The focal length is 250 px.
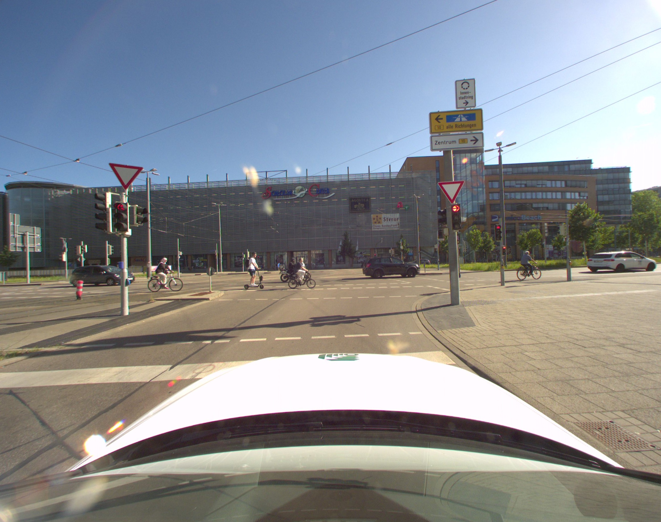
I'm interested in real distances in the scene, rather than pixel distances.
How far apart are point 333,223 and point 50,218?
76.8 m

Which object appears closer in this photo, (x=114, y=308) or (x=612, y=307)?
(x=612, y=307)

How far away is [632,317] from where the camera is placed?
522 centimetres

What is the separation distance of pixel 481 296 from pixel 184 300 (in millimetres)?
11360

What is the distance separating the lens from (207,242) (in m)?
64.6

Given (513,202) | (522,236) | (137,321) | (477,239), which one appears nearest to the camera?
(137,321)

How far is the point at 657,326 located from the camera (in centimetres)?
452

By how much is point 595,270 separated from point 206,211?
236 feet

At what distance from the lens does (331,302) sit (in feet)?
29.8

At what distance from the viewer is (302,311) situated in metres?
7.56

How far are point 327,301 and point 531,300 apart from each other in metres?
6.62

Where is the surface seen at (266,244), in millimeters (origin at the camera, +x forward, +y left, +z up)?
(63941, 17716, 3944)

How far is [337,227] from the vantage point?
62749 millimetres

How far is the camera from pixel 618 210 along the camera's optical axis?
2873 inches

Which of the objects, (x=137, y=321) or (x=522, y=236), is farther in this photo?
(x=522, y=236)

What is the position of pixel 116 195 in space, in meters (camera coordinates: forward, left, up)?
(7.11, 6.29, 1.81)

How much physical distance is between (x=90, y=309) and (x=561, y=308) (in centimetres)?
1399

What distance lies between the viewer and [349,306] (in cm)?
824

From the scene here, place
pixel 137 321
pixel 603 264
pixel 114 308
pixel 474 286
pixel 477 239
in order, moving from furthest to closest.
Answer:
pixel 477 239
pixel 603 264
pixel 474 286
pixel 114 308
pixel 137 321

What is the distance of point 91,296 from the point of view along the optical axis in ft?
40.5

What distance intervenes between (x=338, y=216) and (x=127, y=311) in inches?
2258

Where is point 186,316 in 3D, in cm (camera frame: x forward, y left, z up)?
(696, 419, -158)

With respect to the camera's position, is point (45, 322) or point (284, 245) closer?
point (45, 322)
